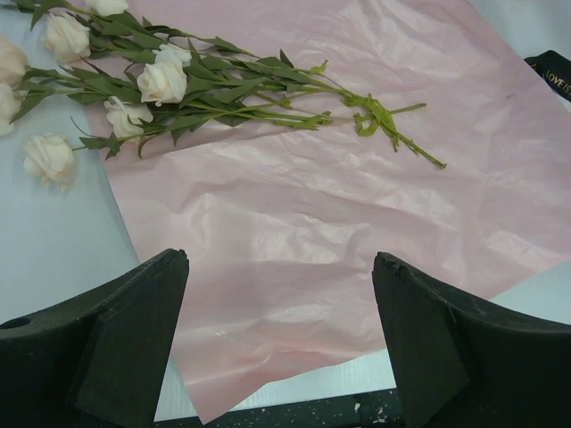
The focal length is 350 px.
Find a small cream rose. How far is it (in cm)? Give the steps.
Pixel: (66, 37)
Edge pixels: (43, 39), (88, 36)
Span in pixels = sqrt((88 - 43)^2 + (39 - 36)^2) = 45 px
Real span ≈ 4.0 cm
Distance = focal length * real span / span in pixels = 350 * 4.0 / 45 = 31.1 cm
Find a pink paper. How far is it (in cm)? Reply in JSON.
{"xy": [280, 214], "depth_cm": 35.4}
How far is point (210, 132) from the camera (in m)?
0.364
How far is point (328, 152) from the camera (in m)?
0.394
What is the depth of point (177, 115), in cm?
34.0
